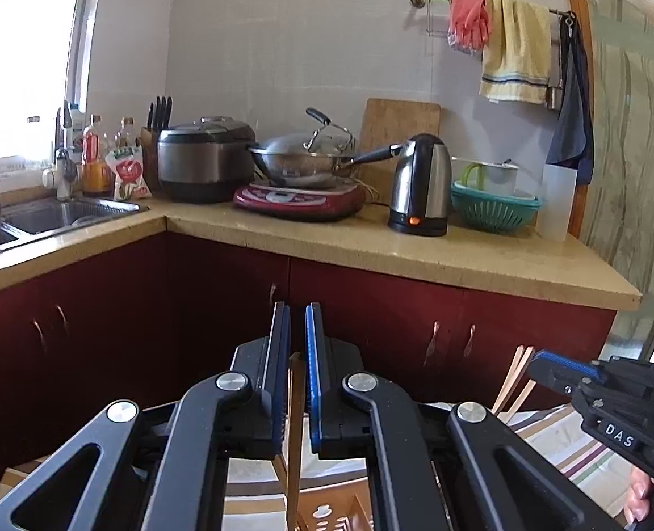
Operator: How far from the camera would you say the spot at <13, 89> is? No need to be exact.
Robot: Estimated at 29 inches.
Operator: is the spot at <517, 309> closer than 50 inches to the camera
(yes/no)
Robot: yes
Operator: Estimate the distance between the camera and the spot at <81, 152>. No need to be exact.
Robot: Around 36 inches.
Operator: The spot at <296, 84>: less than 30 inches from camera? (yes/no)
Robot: no
